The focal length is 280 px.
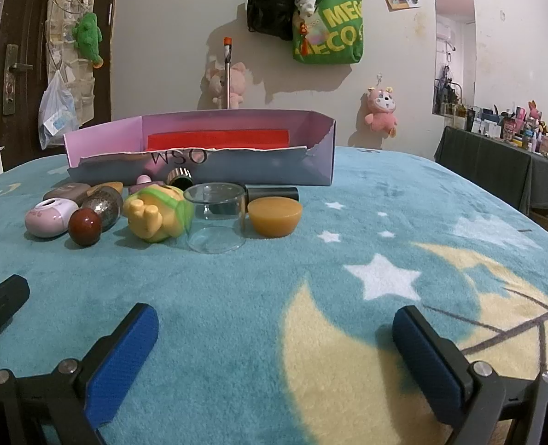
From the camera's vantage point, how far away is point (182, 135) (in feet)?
1.517

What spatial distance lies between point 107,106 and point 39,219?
1.445 m

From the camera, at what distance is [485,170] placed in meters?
0.970

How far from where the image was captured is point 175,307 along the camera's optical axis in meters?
0.121

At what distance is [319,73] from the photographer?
123.0 centimetres

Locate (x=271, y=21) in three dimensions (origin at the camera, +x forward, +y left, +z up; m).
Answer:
(1.005, 0.012, 0.878)

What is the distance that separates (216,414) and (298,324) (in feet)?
0.172

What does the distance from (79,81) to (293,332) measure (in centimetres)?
136.6

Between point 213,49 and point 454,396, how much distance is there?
1.483 m

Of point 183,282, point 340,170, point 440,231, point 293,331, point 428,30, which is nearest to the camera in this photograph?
point 293,331

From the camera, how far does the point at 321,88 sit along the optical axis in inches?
49.71

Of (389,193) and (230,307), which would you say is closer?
(230,307)

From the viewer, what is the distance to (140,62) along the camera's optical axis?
3.907ft

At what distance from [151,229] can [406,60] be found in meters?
1.526

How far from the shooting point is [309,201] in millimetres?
249

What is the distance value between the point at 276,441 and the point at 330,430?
0.017 metres

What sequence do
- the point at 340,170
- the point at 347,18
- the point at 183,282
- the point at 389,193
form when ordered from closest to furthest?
the point at 183,282
the point at 389,193
the point at 340,170
the point at 347,18

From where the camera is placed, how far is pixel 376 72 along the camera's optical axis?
1.215 m

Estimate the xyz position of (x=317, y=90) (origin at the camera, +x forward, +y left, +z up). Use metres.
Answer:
(1.269, -0.210, 0.649)

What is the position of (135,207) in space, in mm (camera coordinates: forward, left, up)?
(160, 86, 9)

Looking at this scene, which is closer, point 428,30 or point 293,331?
point 293,331

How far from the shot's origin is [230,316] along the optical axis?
11.8cm

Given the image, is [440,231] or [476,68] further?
[476,68]
